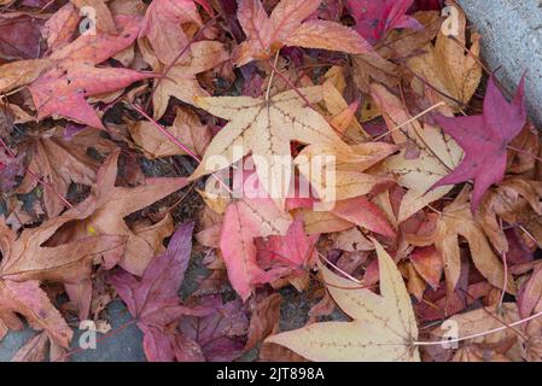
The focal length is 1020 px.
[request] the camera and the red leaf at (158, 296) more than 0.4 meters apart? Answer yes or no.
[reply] Yes.
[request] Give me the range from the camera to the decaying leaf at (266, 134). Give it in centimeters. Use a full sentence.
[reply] The decaying leaf at (266, 134) is at a depth of 73.6 centimeters.
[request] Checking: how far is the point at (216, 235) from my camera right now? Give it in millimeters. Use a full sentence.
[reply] From the viewpoint of this photo, the point at (216, 235) is 766 millimeters away.
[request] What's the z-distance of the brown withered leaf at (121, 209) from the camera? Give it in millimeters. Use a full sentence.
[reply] From the viewpoint of this photo, the brown withered leaf at (121, 209) is 766 millimeters away.
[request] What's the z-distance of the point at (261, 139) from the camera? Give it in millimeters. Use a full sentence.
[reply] The camera is separated from the point at (261, 139) by 735 millimeters.
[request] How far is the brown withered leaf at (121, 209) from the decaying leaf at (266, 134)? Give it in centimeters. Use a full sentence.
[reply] The brown withered leaf at (121, 209) and the decaying leaf at (266, 134) are 12.5 centimeters apart.
